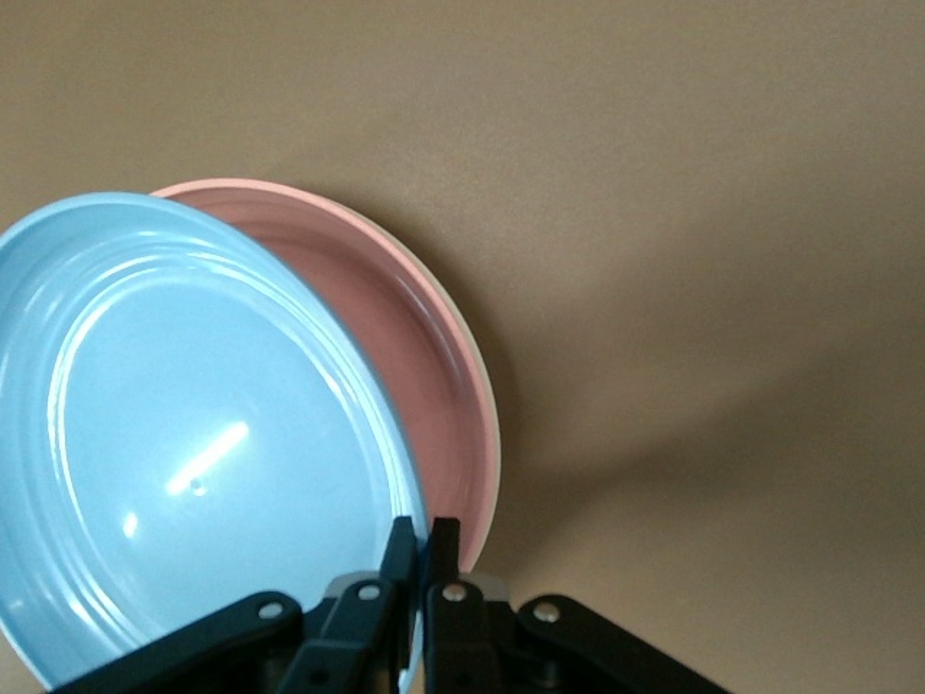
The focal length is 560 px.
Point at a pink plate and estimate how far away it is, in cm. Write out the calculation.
Location: (419, 362)
Endpoints: (249, 179), (499, 484)
Span in pixels = √((499 - 249)² + (484 - 179)²) = 394 px
Actual span ≈ 15.0 cm
Depth = focal length × actual span / span in pixels = 560 × 15.0 / 394 = 21.3 cm
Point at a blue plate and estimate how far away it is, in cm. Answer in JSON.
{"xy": [203, 463], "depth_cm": 19.3}
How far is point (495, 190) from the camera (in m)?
0.215
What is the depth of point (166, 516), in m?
0.199
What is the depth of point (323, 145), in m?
0.228
